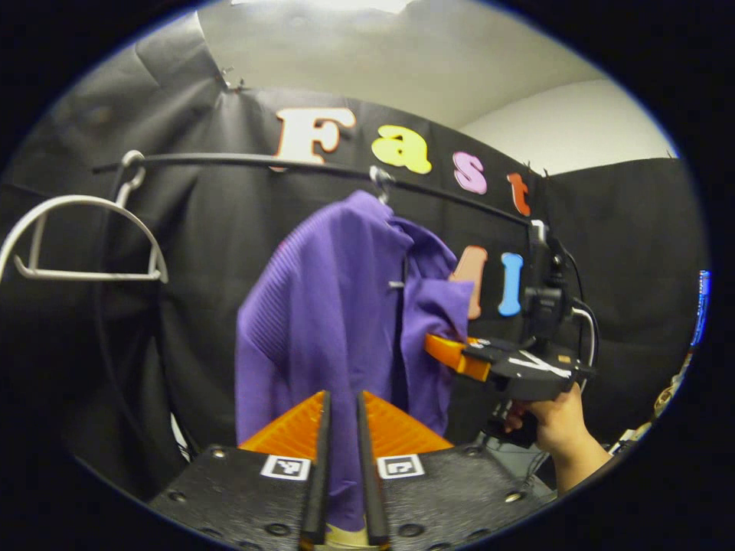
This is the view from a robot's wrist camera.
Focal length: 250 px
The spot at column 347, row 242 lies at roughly 20 cm from the camera.
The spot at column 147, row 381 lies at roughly 37 cm from the camera.
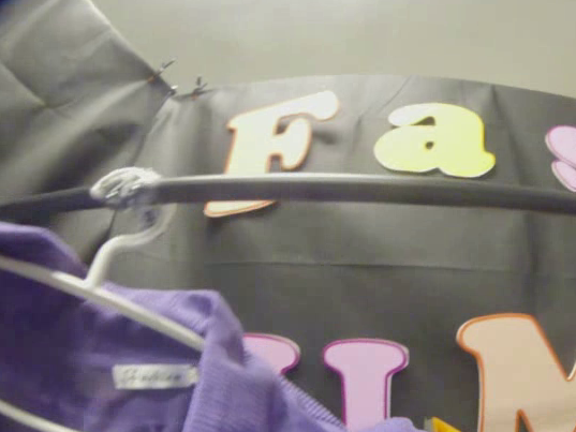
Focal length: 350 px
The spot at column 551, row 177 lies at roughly 54 cm from the camera.
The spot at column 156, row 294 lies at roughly 21 cm from the camera.
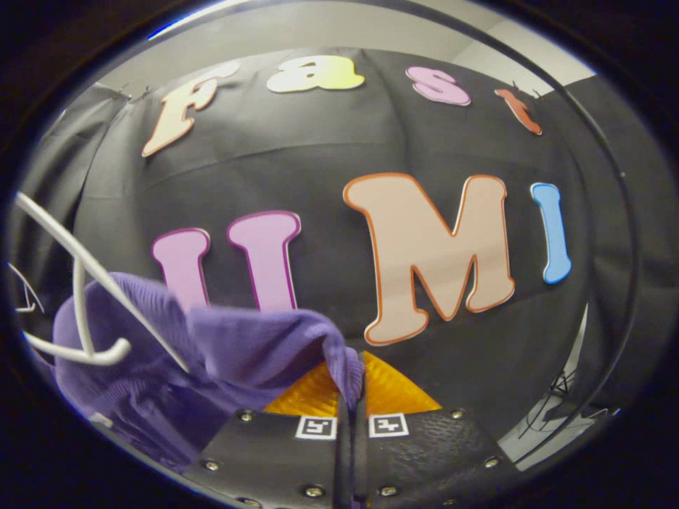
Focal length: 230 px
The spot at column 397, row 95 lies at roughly 40 cm from the camera.
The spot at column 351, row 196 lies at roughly 32 cm from the camera.
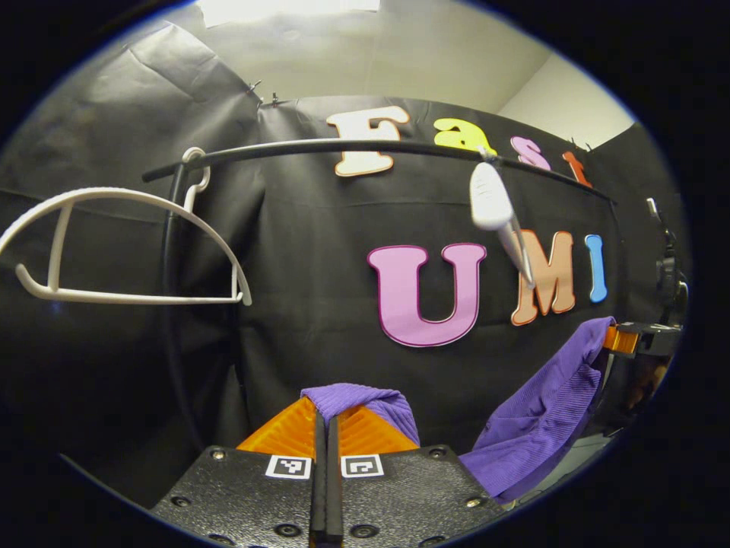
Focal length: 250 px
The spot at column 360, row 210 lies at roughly 61 cm from the camera.
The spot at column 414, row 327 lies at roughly 57 cm from the camera.
